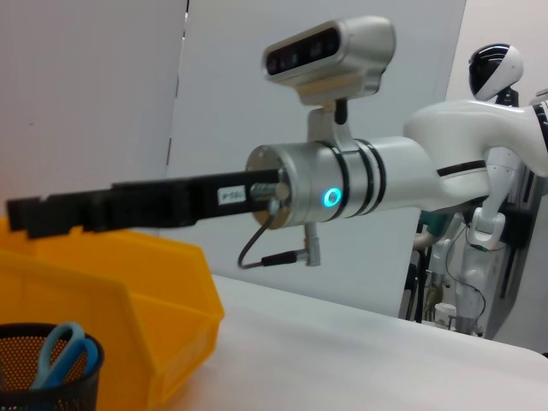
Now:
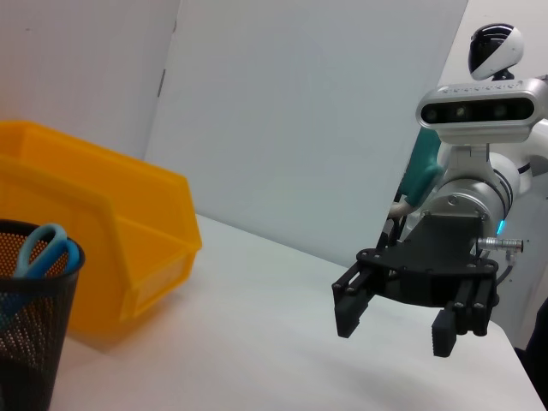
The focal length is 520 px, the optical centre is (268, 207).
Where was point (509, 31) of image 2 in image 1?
[506, 50]
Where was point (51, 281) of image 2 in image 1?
[71, 387]
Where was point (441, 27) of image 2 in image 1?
[436, 63]
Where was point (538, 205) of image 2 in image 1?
out of view
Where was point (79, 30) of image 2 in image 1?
[82, 116]
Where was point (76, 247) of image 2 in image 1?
[94, 344]
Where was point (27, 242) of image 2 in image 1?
[46, 344]
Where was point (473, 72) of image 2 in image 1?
[476, 94]
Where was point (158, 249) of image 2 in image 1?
[181, 324]
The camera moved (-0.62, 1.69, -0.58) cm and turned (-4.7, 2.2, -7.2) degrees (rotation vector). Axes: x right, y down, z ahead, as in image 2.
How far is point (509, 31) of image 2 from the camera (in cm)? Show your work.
Match in image 1: (506, 50)
Lens distortion: small
With the camera's turn undone = (506, 50) rotated by (4.7, -2.2, 7.2) degrees = (509, 36)
Shift in y = 36 - 31 = 5 px, too small to triangulate
Estimated depth ≈ 183.1 cm
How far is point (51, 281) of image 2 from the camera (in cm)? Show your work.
Match in image 1: (71, 387)
Lens distortion: small
With the camera's turn undone = (71, 387) rotated by (4.7, -2.2, 7.2) degrees = (34, 316)
Shift in y = 316 - 281 = 35 px
Pixels from centre = 316 - 207 = 109 px
Depth = (focal length · move down - pixels from centre · move ahead) / shift = (520 · 1.69 - 109 · (-0.58)) / 35 = (878.8 - (-63.22)) / 35 = 942.02 / 35 = 26.9 cm
